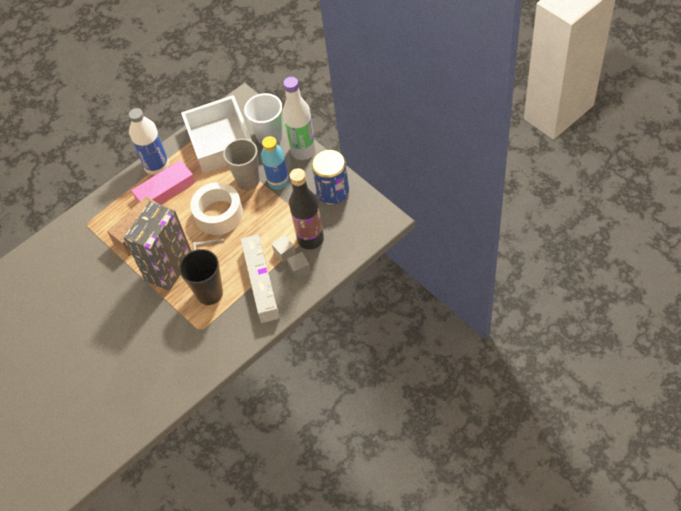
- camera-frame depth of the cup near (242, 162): 2.20 meters
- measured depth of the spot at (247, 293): 2.05 meters
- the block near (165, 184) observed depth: 2.19 meters
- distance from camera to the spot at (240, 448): 2.86 meters
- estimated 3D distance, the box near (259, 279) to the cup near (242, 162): 0.32 meters
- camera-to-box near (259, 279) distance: 2.02 meters
